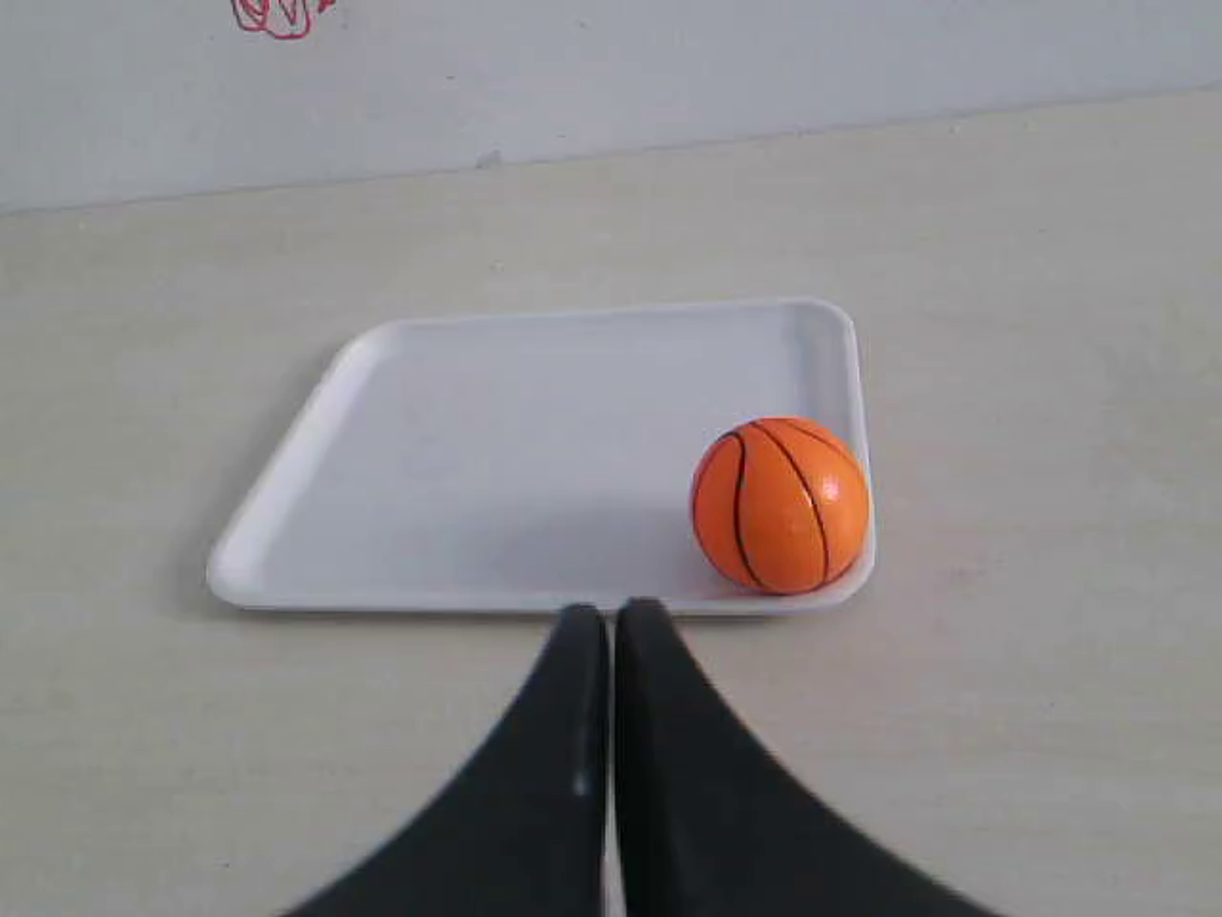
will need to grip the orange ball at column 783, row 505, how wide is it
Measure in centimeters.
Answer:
5.8cm
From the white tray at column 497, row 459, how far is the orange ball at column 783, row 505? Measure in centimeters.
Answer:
16.2cm
